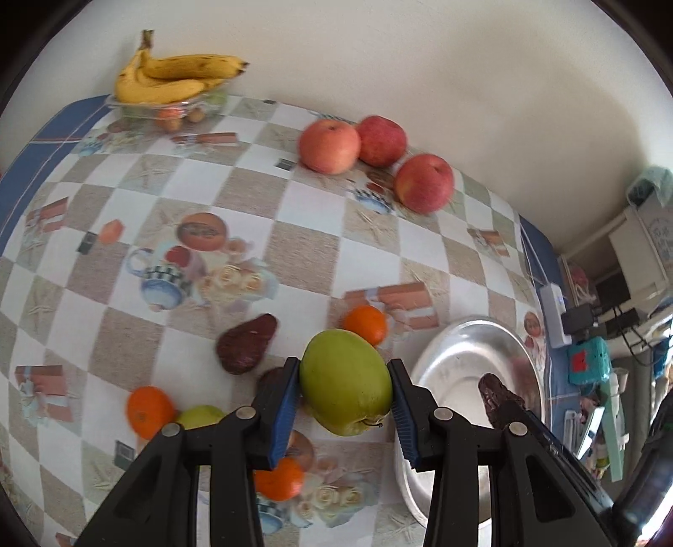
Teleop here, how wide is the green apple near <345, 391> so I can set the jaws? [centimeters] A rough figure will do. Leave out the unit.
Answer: 4
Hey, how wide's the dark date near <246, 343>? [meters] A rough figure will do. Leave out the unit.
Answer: 0.03
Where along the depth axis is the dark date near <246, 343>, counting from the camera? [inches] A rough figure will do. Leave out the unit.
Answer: 6
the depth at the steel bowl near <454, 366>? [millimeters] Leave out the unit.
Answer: 243
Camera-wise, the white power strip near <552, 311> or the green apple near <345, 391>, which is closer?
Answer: green apple
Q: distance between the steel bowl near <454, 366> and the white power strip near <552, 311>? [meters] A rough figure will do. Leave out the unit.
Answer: 0.27
